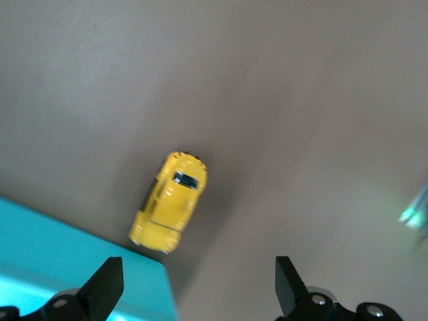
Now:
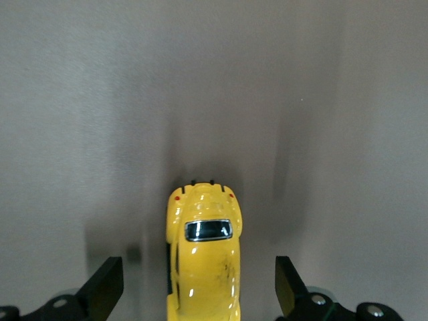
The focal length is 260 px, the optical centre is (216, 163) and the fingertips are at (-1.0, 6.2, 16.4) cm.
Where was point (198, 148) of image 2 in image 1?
[198, 135]
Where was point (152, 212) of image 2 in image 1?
[156, 157]
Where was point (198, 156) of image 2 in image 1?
[196, 139]
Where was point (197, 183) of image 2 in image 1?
[188, 154]
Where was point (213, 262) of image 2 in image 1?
[181, 197]
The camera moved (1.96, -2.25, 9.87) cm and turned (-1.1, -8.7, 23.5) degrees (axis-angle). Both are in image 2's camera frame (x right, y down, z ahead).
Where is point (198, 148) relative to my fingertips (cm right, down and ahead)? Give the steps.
Same point in image 1: (198, 135)
Lens distortion: small
With the camera's turn undone = (198, 135) rotated by (1.1, 8.7, -23.5) degrees = (226, 132)
Parallax in x = 226 - 198 = 28 px
Pixels from centre = 226 - 216 = 10 px
Depth = (focal length * move right - pixels from centre * move ahead) / parallax = (260 * 1.96 - 10 * 9.87) / 28 = (509.6 - 98.7) / 28 = 410.9 / 28 = 14.7 cm
Right of the camera = (x - centre x) * depth / focal length = (198 - 216) * 14.7 / 260 = -1.0 cm
Down from the camera = (y - centre y) * depth / focal length = (148 - 163) * 14.7 / 260 = -0.8 cm
From the fingertips = (right, down, depth) - fingertips = (-1.0, -0.8, 14.7) - (-1.0, 6.2, 16.4) = (0.0, -7.0, -1.7) cm
Would closing now pinch that exact spot? no
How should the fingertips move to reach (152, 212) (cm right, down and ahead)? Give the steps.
Same point in image 1: (156, 157)
Lens distortion: small
With the camera's turn undone = (156, 157) rotated by (1.1, 8.7, -23.5) degrees = (197, 168)
Parallax in x = 197 - 152 = 45 px
Pixels from centre = 197 - 216 = -19 px
Depth = (focal length * move right - pixels from centre * move ahead) / parallax = (260 * 1.96 - (-19) * 9.87) / 45 = (509.6 - (-187.53)) / 45 = 697.13 / 45 = 15.5 cm
Right of the camera = (x - centre x) * depth / focal length = (152 - 216) * 15.5 / 260 = -3.8 cm
Down from the camera = (y - centre y) * depth / focal length = (212 - 163) * 15.5 / 260 = 2.9 cm
From the fingertips = (right, down, depth) - fingertips = (-3.8, 2.9, 15.5) - (-1.0, 6.2, 16.4) = (-2.8, -3.3, -0.9) cm
Would closing now pinch that exact spot? no
